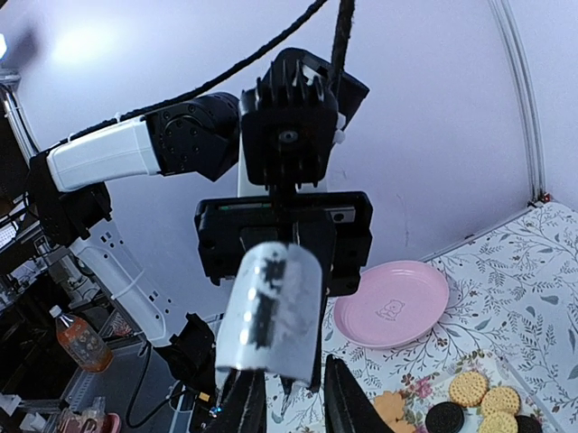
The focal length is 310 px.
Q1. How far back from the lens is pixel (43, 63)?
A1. Close to 17.9 inches.

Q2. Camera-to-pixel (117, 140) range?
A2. Pixel (117, 140) sits about 9.9 inches away.

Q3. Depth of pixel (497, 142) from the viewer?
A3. Around 21.0 inches.

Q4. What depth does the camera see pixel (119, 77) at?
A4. It's roughly 18.9 inches from the lens.

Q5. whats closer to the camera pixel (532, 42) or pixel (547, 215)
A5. It's pixel (532, 42).

